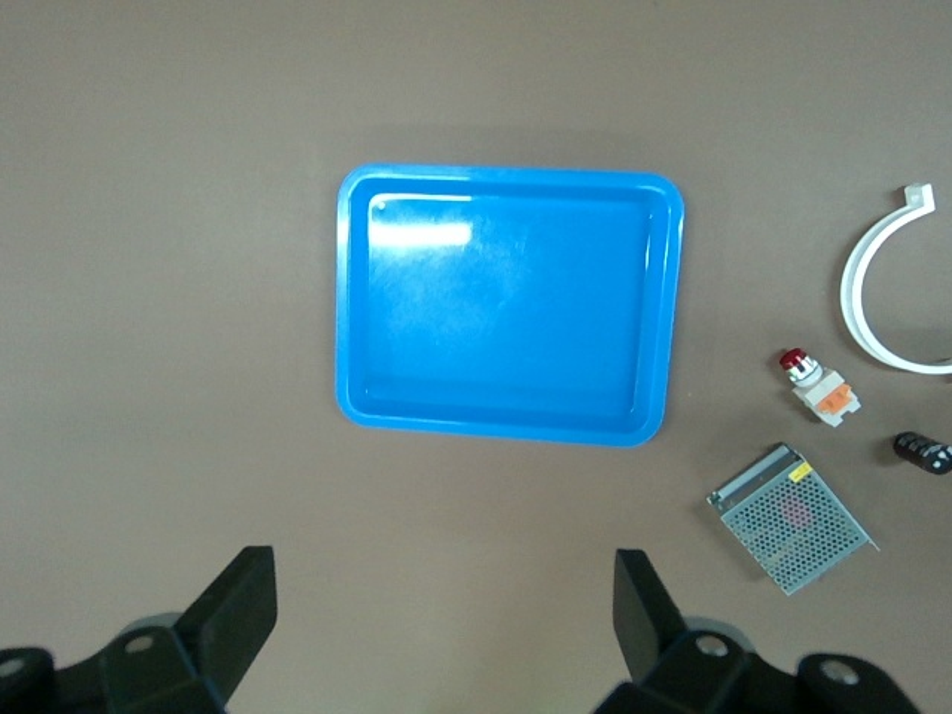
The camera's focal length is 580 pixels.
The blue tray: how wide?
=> 33.0 cm
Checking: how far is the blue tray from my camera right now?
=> 59.1 cm
